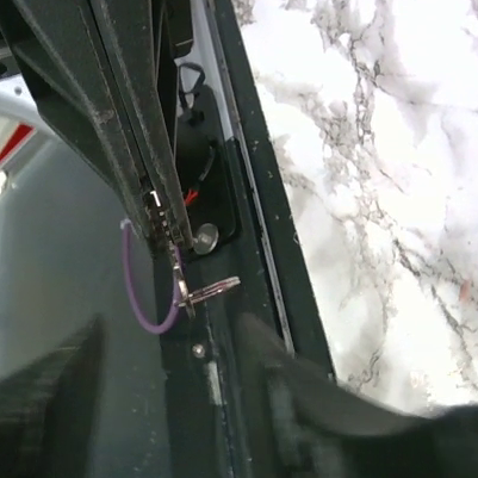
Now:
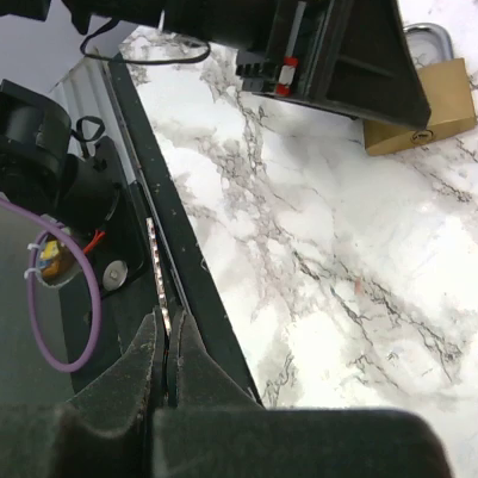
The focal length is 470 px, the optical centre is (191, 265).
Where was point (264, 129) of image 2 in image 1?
[377, 90]
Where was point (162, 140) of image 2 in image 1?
[263, 92]
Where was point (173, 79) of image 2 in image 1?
[281, 20]
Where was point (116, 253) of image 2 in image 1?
[208, 215]
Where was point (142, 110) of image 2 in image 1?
[244, 54]
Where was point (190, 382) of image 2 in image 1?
on the gripper
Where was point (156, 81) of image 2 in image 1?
[262, 22]
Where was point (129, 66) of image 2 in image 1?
[234, 1]
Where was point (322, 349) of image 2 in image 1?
[413, 354]
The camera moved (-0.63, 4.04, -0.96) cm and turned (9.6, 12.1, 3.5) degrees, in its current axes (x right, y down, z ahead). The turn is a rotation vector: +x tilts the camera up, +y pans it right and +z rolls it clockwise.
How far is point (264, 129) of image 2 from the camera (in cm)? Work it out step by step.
In image 1: (377, 90)
Lens distortion: small
With the camera's turn undone = (377, 90) rotated by (-9.6, -12.1, -3.5) degrees = (256, 175)
Shift in y = 175 - 129 = 46 px
Pixels from centre = 175 - 265 = -90 px
Depth = (focal length * move down - pixels from centre * move ahead) / shift = (470 * 4.04 - (-90) * (-0.96)) / 46 = (1898.8 - 86.4) / 46 = 1812.4 / 46 = 39.4 cm
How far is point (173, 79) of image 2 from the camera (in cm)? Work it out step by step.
In image 1: (281, 20)
Lens distortion: small
With the camera's turn undone = (281, 20) rotated by (-9.6, -12.1, -3.5) degrees = (166, 114)
Shift in y = 114 - 79 = 35 px
Pixels from centre = 114 - 265 = -151 px
Depth = (focal length * move down - pixels from centre * move ahead) / shift = (470 * 4.04 - (-151) * (-0.96)) / 35 = (1898.8 - 144.96) / 35 = 1753.84 / 35 = 50.1 cm
